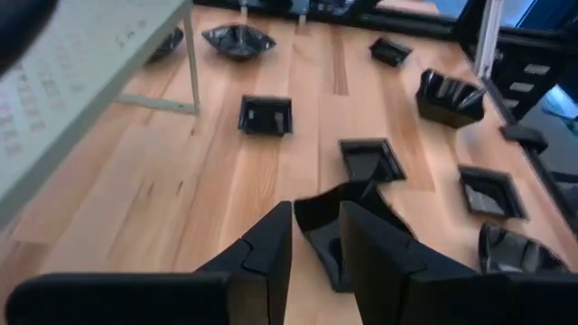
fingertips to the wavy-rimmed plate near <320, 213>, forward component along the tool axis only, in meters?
around 0.137 meters
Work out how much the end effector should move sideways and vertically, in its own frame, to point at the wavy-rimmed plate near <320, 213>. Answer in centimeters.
right: 1.6 centimeters, down: 7.5 centimeters
